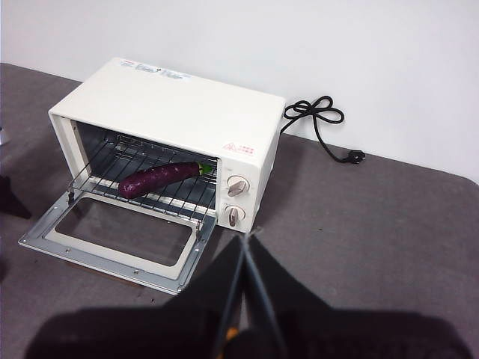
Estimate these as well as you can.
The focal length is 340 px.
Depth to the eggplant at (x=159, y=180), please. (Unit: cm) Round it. 59 cm, roughly.
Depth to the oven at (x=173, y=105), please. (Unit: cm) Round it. 60 cm, roughly.
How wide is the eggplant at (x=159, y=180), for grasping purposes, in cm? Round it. Approximately 4 cm.
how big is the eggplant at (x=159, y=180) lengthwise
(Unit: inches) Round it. My estimate is 7 in.
